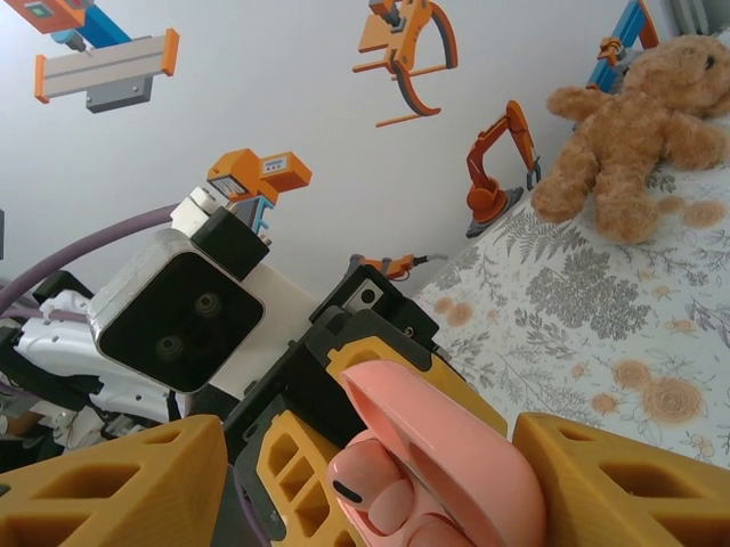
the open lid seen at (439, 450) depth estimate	79 mm.
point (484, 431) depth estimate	82 mm.
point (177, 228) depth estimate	157 mm.
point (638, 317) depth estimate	465 mm.
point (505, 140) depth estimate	729 mm.
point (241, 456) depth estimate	157 mm.
